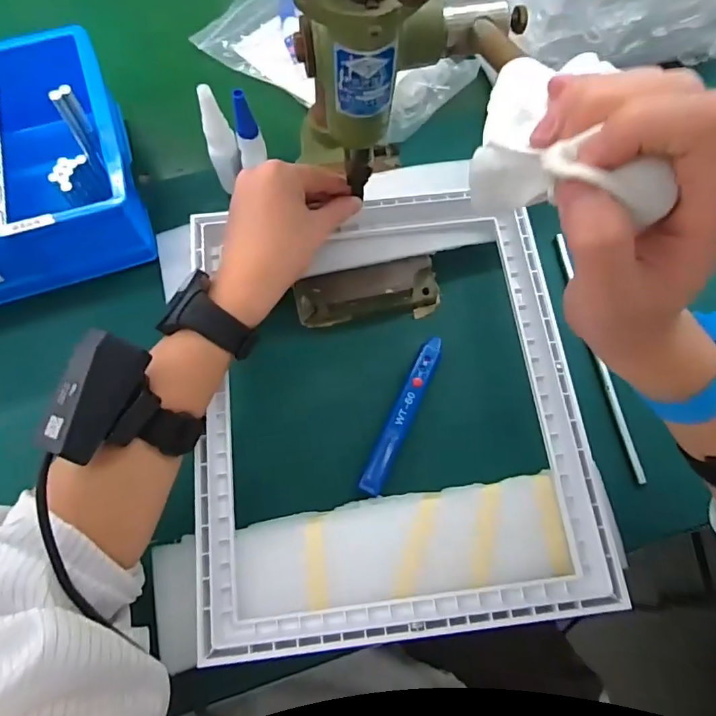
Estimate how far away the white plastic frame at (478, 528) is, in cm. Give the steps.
Opposite edges: (412, 196), (412, 637)
Physical size ≈ 32.9 cm
Apparent size = 637 − 196 = 441 px
Focal length ≈ 500 px
Distance = focal length × physical size ÷ apparent size = 500 × 32.9 ÷ 441 = 37.3 cm
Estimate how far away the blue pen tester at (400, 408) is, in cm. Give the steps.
Opposite edges: (437, 337), (366, 495)
Physical size ≈ 14.3 cm
Apparent size = √((437 − 366)² + (495 − 337)²) = 173 px
Distance = focal length × physical size ÷ apparent size = 500 × 14.3 ÷ 173 = 41.3 cm
